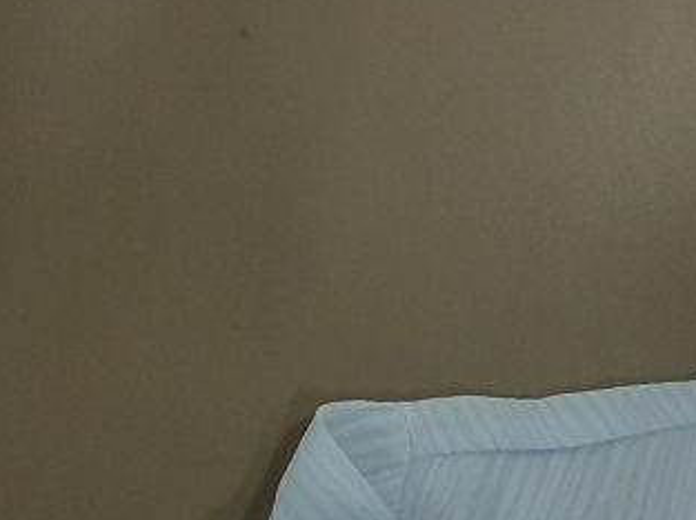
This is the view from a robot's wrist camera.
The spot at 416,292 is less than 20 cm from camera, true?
no
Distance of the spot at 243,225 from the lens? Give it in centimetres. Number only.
29.6
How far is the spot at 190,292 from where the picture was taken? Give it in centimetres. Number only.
28.7
